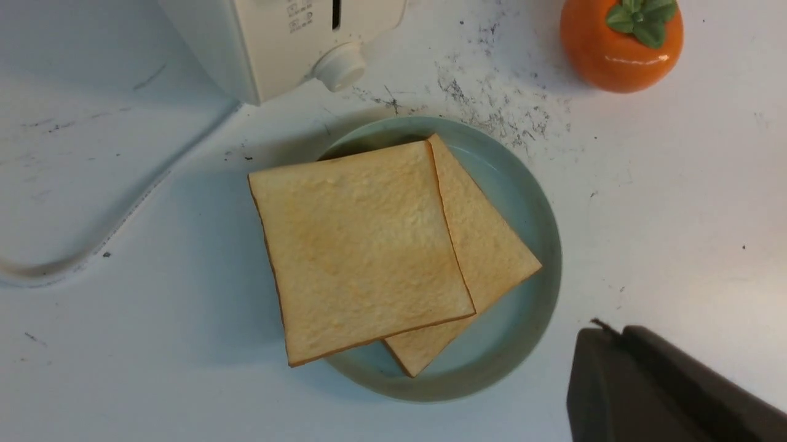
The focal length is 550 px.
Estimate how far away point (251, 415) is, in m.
0.34
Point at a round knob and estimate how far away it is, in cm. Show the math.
Location: (340, 68)
Endpoints: (320, 81), (360, 54)
Span in pixels = sqrt((360 - 320)^2 + (81 - 54)^2) = 48 px
Physical span ≈ 2.9 cm
Depth = focal length * physical span / span in pixels = 550 * 2.9 / 48 = 33.2 cm
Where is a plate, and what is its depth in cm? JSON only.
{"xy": [490, 348], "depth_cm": 37.2}
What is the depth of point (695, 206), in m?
0.42
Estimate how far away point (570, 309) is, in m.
0.39
